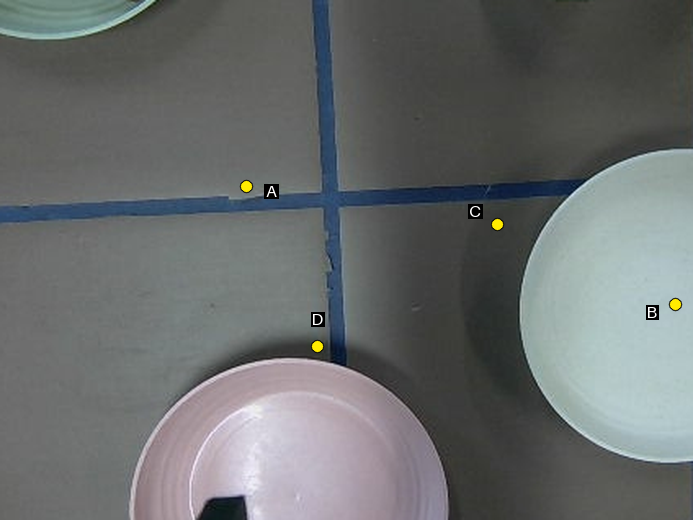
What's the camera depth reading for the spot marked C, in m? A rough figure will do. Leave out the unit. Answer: 0.49
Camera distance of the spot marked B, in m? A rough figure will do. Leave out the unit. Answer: 0.49
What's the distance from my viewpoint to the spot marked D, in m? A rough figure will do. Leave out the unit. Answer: 0.51
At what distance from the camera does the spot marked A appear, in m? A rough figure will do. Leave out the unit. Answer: 0.49
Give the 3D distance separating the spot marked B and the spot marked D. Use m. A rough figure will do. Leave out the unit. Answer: 0.24
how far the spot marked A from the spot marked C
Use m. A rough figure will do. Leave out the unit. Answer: 0.17
